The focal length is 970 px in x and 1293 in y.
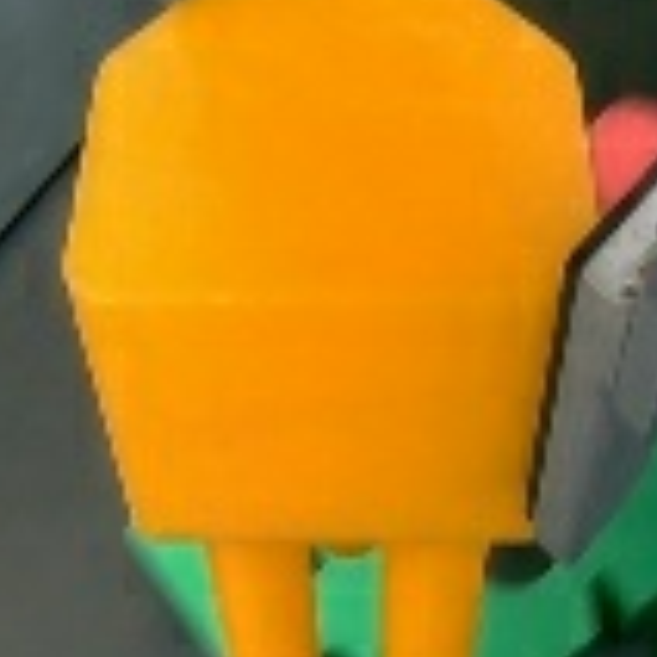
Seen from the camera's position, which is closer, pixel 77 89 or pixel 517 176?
pixel 517 176

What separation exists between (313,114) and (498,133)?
2.4 centimetres

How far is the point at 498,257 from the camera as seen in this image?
0.116 m

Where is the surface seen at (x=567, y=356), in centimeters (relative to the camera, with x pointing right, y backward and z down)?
(2.8, -11.2, 0.3)

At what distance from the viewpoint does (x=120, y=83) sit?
0.441ft

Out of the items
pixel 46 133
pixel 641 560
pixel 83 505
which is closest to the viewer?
pixel 641 560

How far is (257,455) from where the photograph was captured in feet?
0.439

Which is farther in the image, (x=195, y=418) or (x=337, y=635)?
(x=337, y=635)

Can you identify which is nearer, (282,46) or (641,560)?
(282,46)

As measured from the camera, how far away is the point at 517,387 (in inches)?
4.88

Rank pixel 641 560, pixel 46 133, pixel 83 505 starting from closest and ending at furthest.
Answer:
pixel 641 560 → pixel 83 505 → pixel 46 133

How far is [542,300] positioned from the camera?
0.378 feet

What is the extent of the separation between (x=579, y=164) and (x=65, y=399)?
0.425 m

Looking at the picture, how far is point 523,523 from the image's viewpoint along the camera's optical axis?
0.460 ft

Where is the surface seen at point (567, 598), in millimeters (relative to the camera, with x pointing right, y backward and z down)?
(99, -389, 83)

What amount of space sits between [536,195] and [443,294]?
0.017 meters

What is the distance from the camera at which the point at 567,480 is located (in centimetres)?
12.1

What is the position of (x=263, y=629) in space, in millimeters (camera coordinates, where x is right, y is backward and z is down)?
(-11, -166, 40)

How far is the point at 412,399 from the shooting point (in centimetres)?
12.5

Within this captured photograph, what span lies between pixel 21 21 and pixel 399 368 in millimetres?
474

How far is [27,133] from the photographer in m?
0.548

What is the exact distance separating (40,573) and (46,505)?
27 mm

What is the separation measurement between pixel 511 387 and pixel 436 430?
11mm
